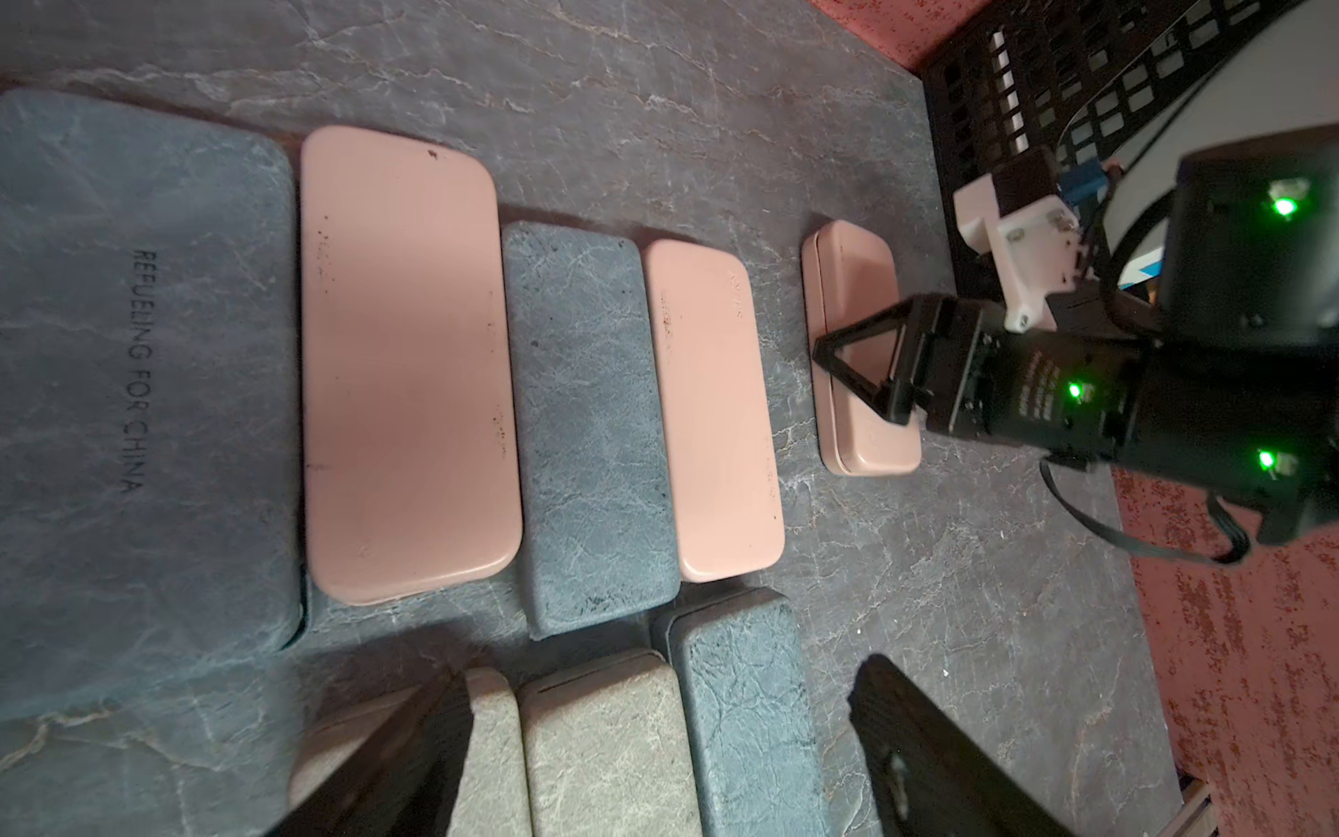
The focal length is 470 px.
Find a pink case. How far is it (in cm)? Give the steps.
Position in the image: (406, 364)
Opposite edges: (405, 137), (415, 592)
Size in pixels = sqrt((415 - 405)^2 + (592 - 137)^2) = 455 px
Real size: about 16.3 cm
Distance = focal length * real size / size in pixels = 470 * 16.3 / 455 = 16.8 cm
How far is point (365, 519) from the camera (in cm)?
15.6
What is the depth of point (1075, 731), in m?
0.413
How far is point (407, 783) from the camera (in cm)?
7.3
